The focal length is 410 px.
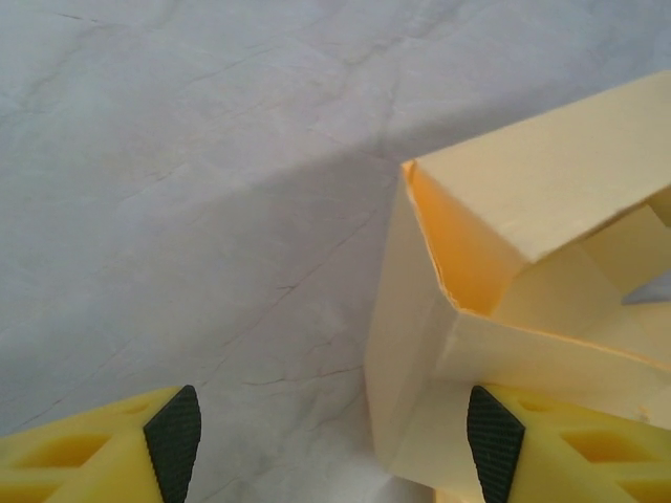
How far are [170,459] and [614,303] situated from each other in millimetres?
231

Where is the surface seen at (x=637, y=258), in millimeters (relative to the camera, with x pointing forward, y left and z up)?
(226, -171, -3)

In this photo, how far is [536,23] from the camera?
0.325 meters

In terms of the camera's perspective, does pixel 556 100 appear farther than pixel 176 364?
Yes

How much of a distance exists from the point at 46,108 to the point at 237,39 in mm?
110

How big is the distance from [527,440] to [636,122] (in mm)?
107

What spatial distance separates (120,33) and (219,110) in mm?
74

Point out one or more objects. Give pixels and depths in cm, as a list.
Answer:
- paper box (493, 199): 9.5 cm
- table (189, 178): 19.5 cm

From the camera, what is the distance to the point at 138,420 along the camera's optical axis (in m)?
0.072

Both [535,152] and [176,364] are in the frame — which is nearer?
[535,152]

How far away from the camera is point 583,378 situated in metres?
0.088

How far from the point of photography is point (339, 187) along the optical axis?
0.212 metres

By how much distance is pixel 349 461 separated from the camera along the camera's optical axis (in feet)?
0.515

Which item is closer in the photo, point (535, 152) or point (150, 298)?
point (535, 152)

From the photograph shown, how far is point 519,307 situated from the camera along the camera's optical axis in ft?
0.670

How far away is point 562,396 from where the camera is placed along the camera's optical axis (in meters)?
0.092

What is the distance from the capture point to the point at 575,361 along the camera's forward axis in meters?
0.084

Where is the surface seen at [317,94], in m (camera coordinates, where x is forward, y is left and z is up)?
(0.237, 0.007, 0.091)
